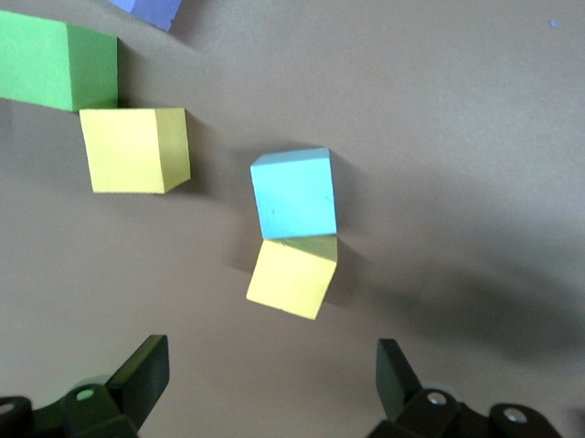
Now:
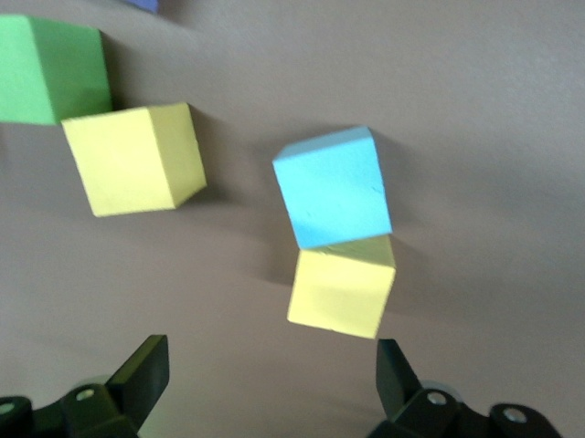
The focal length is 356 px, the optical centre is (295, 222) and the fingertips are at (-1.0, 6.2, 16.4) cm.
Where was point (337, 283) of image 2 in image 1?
[290, 270]
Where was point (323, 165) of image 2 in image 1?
[289, 174]
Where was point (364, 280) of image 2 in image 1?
[311, 270]
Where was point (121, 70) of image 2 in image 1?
[130, 73]
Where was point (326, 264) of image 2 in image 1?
[283, 253]
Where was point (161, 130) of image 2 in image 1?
[162, 128]
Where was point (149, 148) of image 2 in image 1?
[151, 142]
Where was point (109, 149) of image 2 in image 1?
[116, 138]
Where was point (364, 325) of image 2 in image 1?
[308, 307]
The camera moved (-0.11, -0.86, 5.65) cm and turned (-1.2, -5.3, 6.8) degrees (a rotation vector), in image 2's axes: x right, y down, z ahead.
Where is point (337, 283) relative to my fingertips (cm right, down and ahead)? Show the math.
In image 1: (290, 270)
Lens distortion: small
Without the rotation = (290, 270) rotated by (1.2, 5.3, -6.8) degrees = (328, 261)
Shift in y = 261 - 283 = -22 px
Pixels from centre = 261 - 222 = 39 px
Depth = (focal length × move down - pixels from centre × move ahead) / shift = (356 × (-0.86) - 39 × 5.65) / (-22) = (-306.16 - 220.35) / (-22) = -526.51 / (-22) = 23.9 cm
Right of the camera = (x - centre x) × depth / focal length = (337 - 295) × 23.9 / 356 = 2.8 cm
Down from the camera = (y - centre y) × depth / focal length = (283 - 222) × 23.9 / 356 = 4.1 cm
Offset = (right, down, depth) - fingertips = (2.8, 4.1, 23.9) - (-1.0, 6.2, 16.4) = (3.8, -2.1, 7.5) cm
Between the fingers? no
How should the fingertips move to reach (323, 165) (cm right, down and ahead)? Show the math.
In image 1: (289, 174)
Lens distortion: small
Without the rotation = (289, 174) rotated by (1.2, 5.3, -6.8) degrees = (316, 165)
Shift in x = 316 - 323 = -7 px, too small to triangulate
Estimated depth ≈ 20.4 cm
Right of the camera = (x - centre x) × depth / focal length = (323 - 295) × 20.4 / 356 = 1.6 cm
Down from the camera = (y - centre y) × depth / focal length = (165 - 222) × 20.4 / 356 = -3.3 cm
Offset = (right, down, depth) - fingertips = (1.6, -3.3, 20.4) - (-1.0, 6.2, 16.4) = (2.6, -9.5, 4.0) cm
Between the fingers? no
